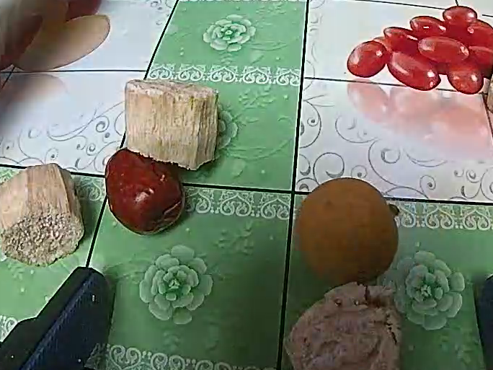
So the gripper opens to 41 mm. Is the round brown fruit at (348,231) too wide for it? (Y/N)
N
Which way does the pinkish cut chunk need to move, left or right, to be horizontally centred in the photo?
left
In camera-relative terms, what left/right, up/down and forward/back movement carries the round brown fruit at (348,231) to the position of the pinkish cut chunk at (346,346)? Give it in millimetres.
1 left, then 25 down, then 11 back
